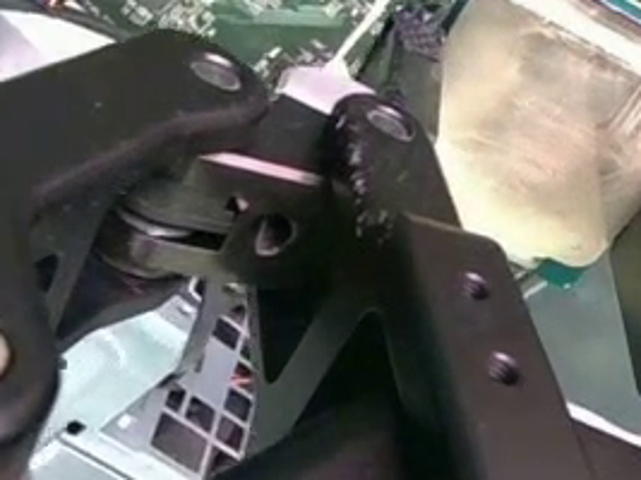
estimated depth of point [337, 99] (millimeters) ... 122
point [241, 1] camera range (millimeters) ... 298
estimated depth of point [188, 390] (millimeters) ... 342
